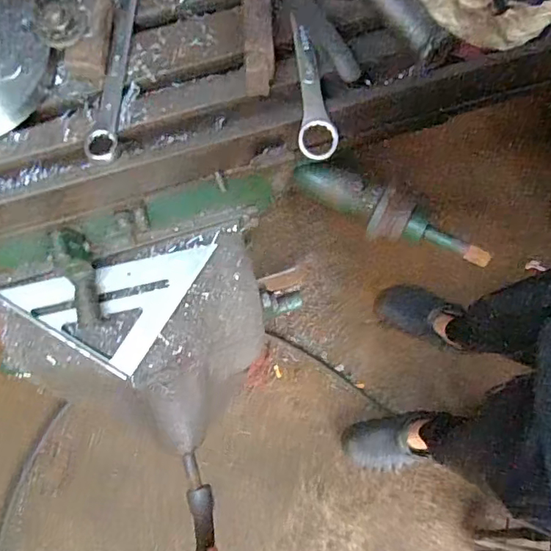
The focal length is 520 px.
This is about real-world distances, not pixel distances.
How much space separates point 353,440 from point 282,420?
0.19 m

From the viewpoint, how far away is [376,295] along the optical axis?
1422 mm

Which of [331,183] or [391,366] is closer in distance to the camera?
[331,183]

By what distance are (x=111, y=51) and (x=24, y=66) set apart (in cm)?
7.4

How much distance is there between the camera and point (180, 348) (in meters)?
0.58

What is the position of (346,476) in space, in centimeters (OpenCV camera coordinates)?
(18.4, 52.0, 130.9)

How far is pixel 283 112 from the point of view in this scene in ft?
1.52

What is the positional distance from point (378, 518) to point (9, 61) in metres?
1.24

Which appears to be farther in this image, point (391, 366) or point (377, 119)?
point (391, 366)

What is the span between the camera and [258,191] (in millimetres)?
576

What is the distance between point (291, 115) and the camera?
0.46m

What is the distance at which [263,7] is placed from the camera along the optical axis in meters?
0.46

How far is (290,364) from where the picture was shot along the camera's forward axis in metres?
1.34

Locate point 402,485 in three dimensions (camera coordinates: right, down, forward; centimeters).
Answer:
(32.1, 53.1, 128.0)

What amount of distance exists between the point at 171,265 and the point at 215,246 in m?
0.06

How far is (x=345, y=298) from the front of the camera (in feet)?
4.64

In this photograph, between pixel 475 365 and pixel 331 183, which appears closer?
pixel 331 183

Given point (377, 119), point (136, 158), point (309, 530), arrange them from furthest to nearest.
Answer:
point (309, 530)
point (377, 119)
point (136, 158)

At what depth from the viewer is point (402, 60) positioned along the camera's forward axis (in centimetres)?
47.8

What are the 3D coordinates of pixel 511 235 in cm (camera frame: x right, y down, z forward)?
(60.2, -9.8, 134.7)

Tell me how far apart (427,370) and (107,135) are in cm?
111.1

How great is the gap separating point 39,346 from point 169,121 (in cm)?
29.5

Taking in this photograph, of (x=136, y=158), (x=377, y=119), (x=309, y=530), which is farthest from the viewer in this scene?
(x=309, y=530)
